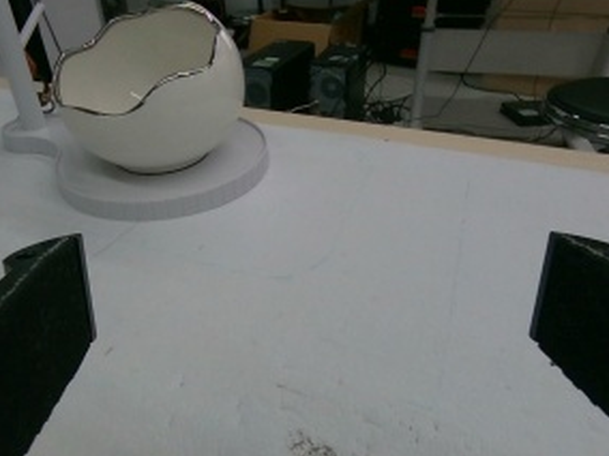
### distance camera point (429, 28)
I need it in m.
Around 1.6 m.

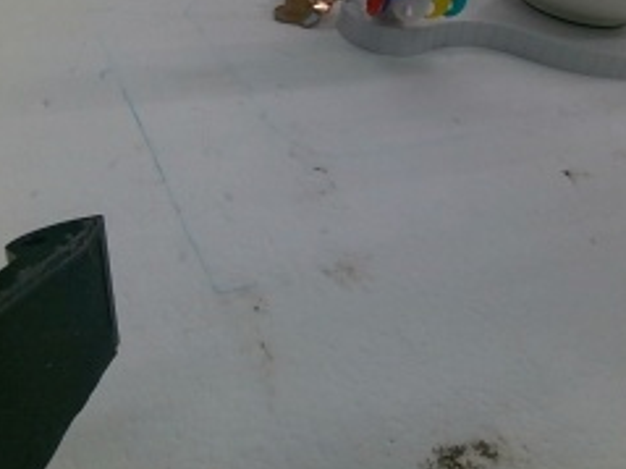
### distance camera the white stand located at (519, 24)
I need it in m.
Around 0.3 m.

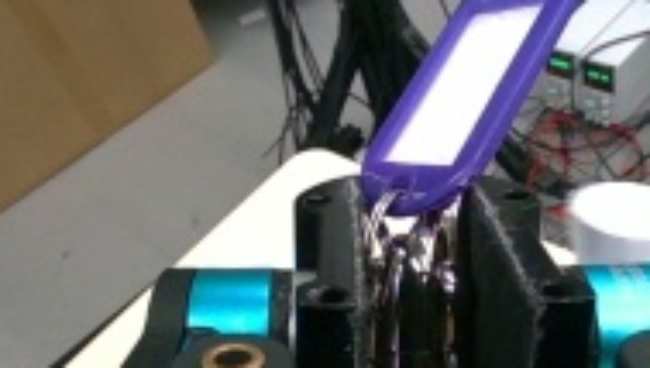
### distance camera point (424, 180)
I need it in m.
Around 0.1 m.

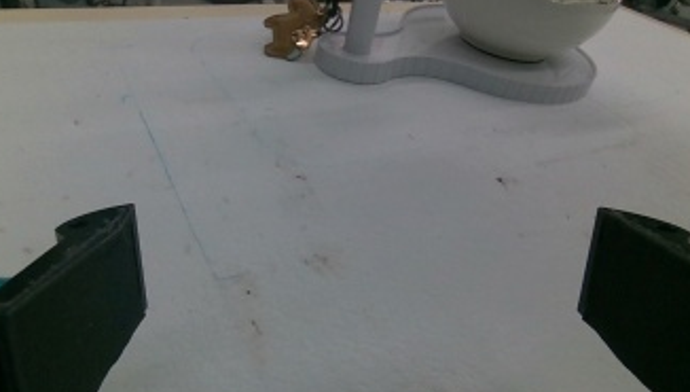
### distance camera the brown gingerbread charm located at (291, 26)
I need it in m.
Around 0.3 m.

